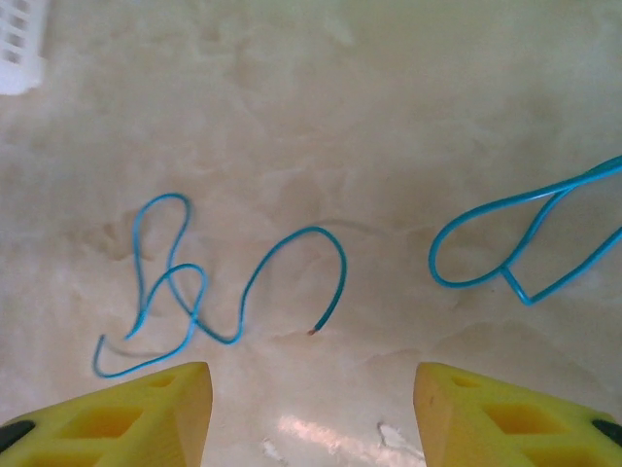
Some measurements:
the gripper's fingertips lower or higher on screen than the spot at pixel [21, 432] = higher
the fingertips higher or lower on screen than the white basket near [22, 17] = lower
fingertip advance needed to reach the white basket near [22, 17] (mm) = 198
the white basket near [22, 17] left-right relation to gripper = left
